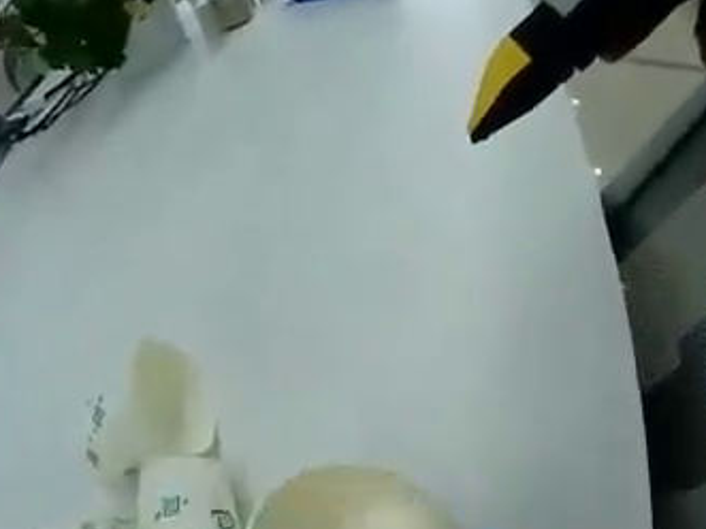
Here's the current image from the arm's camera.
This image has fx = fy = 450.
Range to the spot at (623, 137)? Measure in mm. About 1277 millimetres.
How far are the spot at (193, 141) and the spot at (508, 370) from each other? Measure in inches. About 15.4 inches.
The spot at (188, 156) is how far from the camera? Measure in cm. About 44.0 centimetres.
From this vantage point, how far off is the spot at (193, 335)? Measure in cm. About 30.8 centimetres.
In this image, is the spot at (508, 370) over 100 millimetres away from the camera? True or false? True.
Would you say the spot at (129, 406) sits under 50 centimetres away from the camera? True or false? True.
